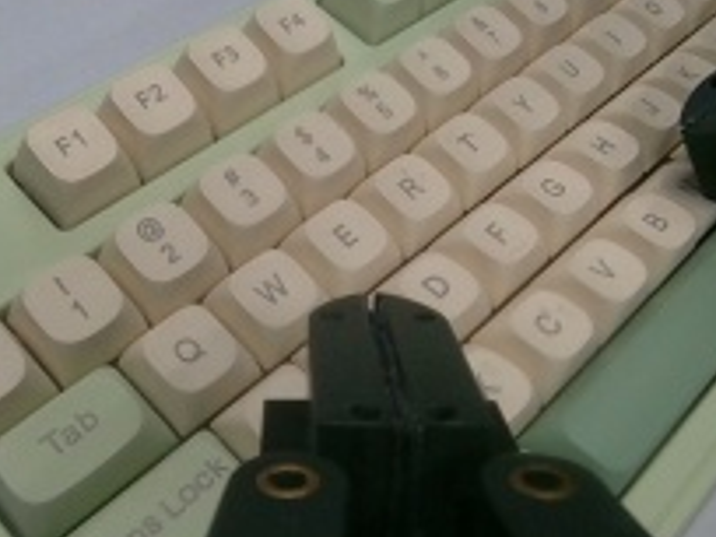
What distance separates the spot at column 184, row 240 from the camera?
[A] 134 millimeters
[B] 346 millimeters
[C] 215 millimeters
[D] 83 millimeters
[A]
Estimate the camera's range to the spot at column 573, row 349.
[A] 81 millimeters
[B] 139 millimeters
[B]
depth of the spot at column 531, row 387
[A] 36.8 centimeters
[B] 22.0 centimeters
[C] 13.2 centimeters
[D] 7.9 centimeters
[C]
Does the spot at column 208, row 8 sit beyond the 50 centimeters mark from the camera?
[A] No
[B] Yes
[A]
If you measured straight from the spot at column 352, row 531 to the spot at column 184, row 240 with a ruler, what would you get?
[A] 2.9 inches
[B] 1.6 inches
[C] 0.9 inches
[A]
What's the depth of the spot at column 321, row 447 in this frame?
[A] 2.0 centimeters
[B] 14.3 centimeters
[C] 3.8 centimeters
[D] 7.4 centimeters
[D]
